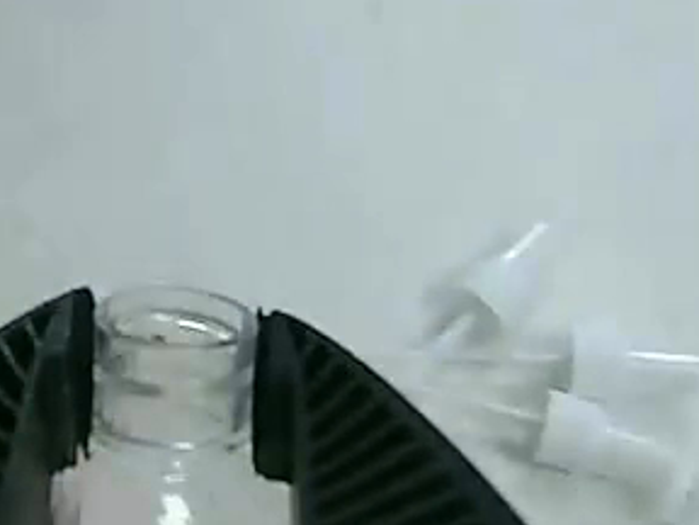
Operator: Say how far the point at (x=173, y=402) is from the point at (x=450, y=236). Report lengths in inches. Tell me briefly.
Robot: Around 11.1 in, point to point.
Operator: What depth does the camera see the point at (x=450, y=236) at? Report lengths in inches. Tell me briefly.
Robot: Its depth is about 16.2 in.
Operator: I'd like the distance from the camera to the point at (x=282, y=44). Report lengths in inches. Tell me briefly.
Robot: I'd say 17.7 in.
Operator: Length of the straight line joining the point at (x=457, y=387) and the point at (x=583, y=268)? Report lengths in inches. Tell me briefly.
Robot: About 2.5 in apart.
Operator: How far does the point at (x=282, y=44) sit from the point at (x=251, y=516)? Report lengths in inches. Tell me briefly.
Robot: About 7.5 in apart.
